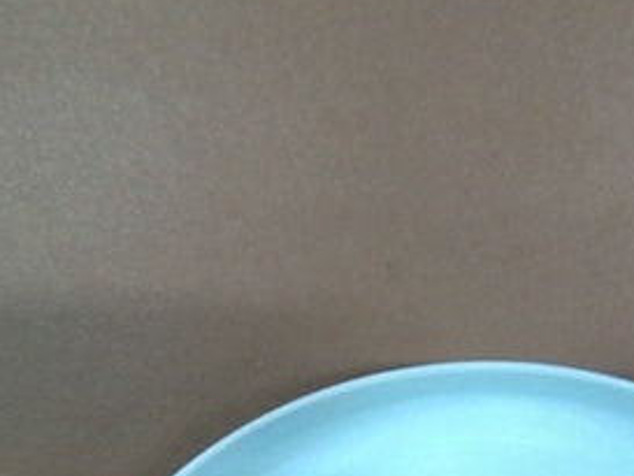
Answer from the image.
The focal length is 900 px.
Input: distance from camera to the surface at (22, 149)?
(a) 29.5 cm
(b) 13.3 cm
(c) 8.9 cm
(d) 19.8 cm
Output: (d)
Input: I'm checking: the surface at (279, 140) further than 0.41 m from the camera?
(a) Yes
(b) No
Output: (b)
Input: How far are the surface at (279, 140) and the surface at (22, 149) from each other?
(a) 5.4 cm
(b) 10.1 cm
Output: (a)
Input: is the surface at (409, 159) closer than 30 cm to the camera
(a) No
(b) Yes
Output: (b)
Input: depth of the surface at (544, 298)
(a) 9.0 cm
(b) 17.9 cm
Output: (b)
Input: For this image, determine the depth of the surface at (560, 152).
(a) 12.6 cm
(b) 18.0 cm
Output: (b)
